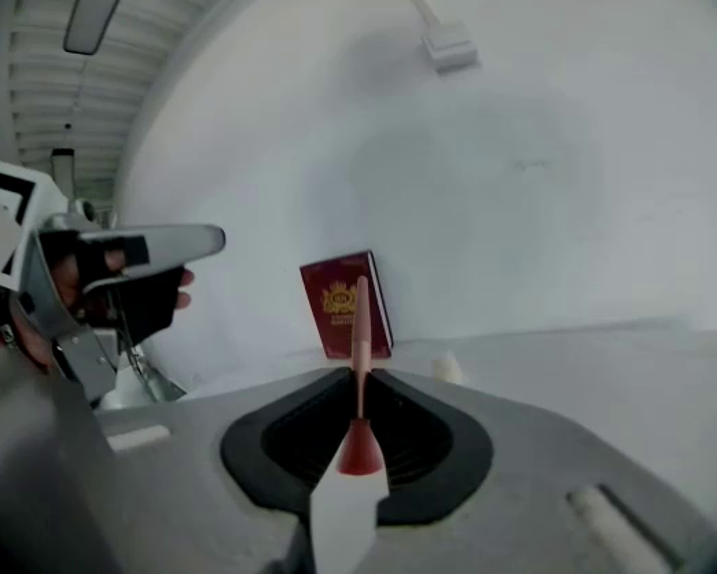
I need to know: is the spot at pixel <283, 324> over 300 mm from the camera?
yes
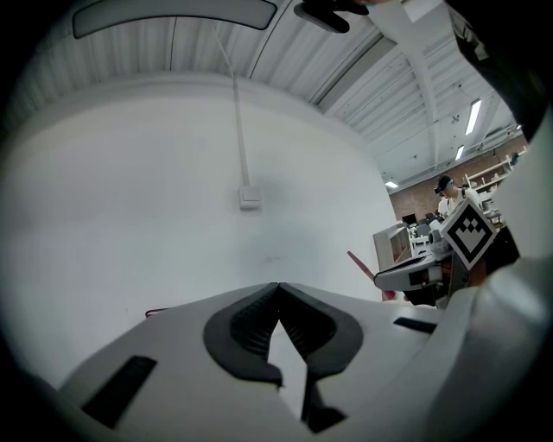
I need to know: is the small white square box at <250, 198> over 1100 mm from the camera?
no
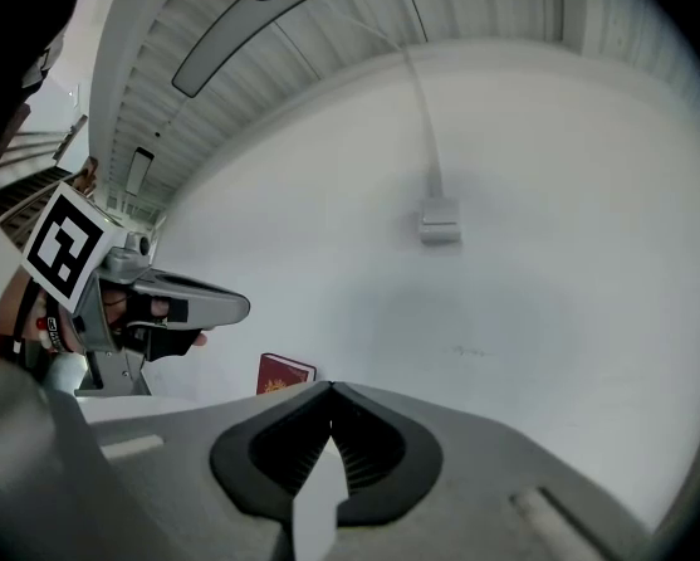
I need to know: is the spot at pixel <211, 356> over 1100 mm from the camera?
no
